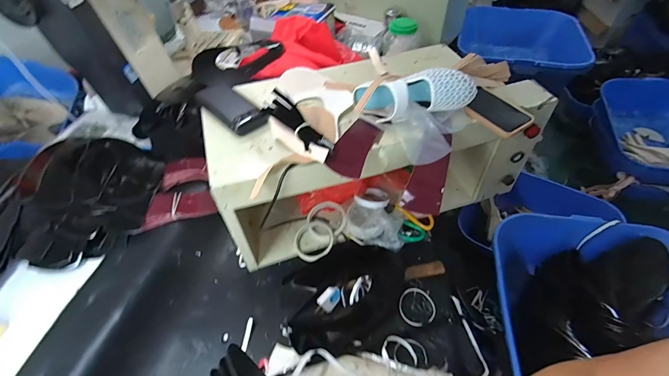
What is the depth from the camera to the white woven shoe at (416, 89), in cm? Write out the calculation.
Opposite edges: (356, 102), (475, 82)
Physical span across the view ≈ 21.8 cm
Apparent span = √((475 - 356)² + (102 - 82)²) = 121 px
Focal length ≈ 340 px
Distance = focal length × physical span / apparent span = 340 × 21.8 / 121 = 61.3 cm
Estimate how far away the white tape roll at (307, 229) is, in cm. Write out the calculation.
Opposite edges: (314, 220), (314, 261)
Physical span across the view ≈ 9.3 cm
Apparent span = 261 - 220 = 41 px
Distance = focal length × physical span / apparent span = 340 × 9.3 / 41 = 77.1 cm
